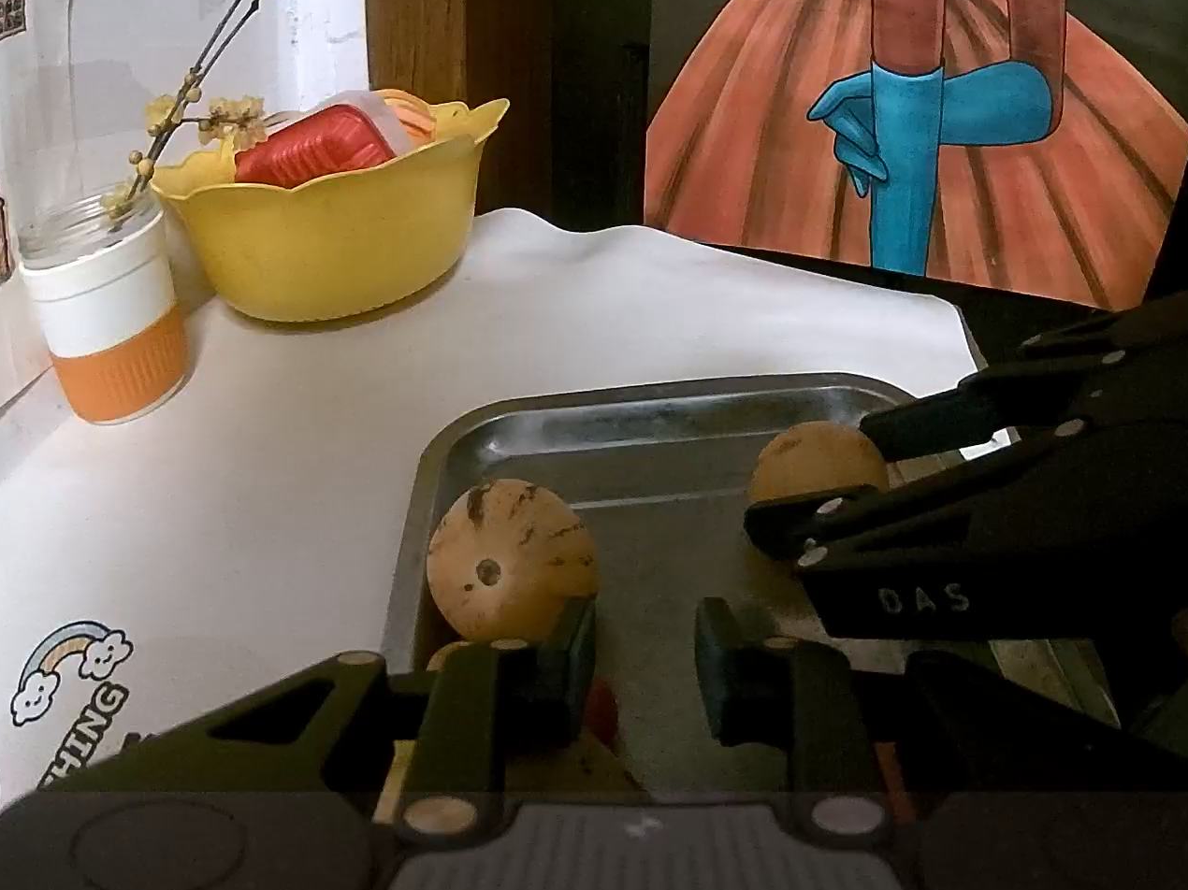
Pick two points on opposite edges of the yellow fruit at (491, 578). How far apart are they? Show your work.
Real size ≈ 4.7 cm
Edge pixels: (446, 619), (569, 508)
Apparent size = √((569 − 446)² + (619 − 508)²) = 166 px
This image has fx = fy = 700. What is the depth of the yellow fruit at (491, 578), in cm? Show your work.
Depth = focal length × real size ÷ apparent size = 700 × 4.7 ÷ 166 = 19.8 cm
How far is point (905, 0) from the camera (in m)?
0.52
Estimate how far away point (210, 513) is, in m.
0.24
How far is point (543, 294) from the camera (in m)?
0.40
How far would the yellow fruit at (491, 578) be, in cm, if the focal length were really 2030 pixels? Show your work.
Depth = focal length × real size ÷ apparent size = 2030 × 4.7 ÷ 166 = 57.5 cm
